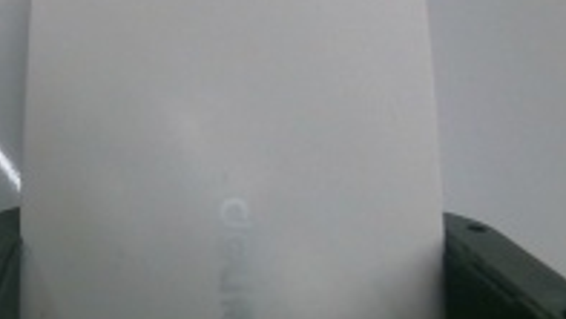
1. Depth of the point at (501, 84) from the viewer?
About 166 mm.
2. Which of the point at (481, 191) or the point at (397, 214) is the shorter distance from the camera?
Pretty sure it's the point at (397, 214).
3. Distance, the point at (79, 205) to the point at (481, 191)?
My estimate is 109 mm.
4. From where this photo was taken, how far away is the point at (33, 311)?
79 mm.
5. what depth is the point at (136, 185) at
About 83 mm from the camera.
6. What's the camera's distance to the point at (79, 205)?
Depth: 82 mm.
